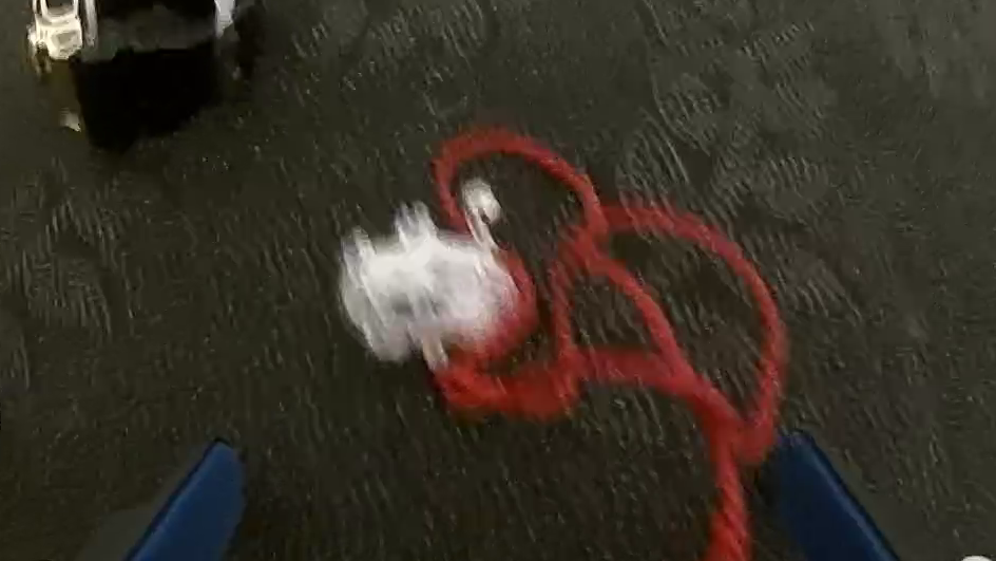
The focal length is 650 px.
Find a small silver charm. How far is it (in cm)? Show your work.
Position in the image: (428, 287)
Opposite edges: (348, 317), (498, 257)
Size in pixels = √((498 - 348)² + (317 - 257)²) = 162 px
Real size ≈ 3.1 cm
Distance from the camera = focal length × real size / size in pixels = 650 × 3.1 / 162 = 12.4 cm
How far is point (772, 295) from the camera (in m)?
0.128
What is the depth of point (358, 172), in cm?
14.2
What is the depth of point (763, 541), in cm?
10.6
